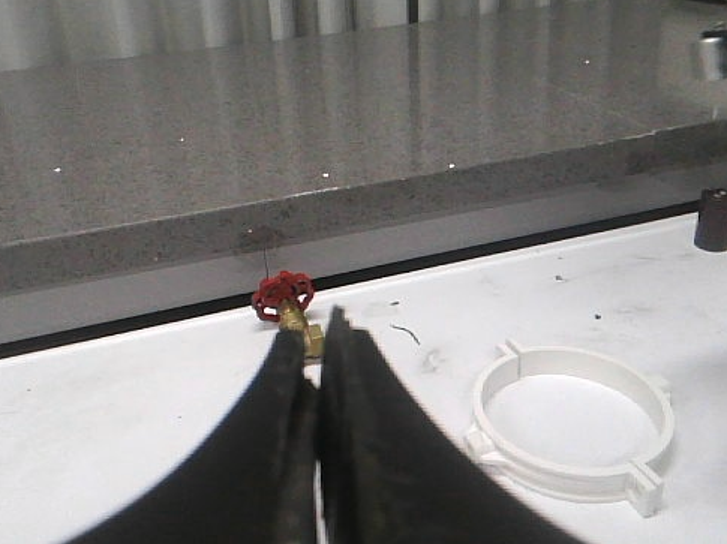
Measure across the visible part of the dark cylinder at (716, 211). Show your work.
Physical size ≈ 5.8 cm
Endpoints: (710, 251), (721, 189)
Size in pixels = √((721 − 710)² + (251 − 189)²) = 63 px
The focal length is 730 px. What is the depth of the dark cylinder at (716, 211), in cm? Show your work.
Depth = focal length × physical size / size in pixels = 730 × 5.8 / 63 = 67.2 cm
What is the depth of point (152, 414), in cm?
51.7
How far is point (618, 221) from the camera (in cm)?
71.4
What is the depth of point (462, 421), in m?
0.489
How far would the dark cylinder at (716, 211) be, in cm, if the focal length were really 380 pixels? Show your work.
Depth = focal length × physical size / size in pixels = 380 × 5.8 / 63 = 35.0 cm
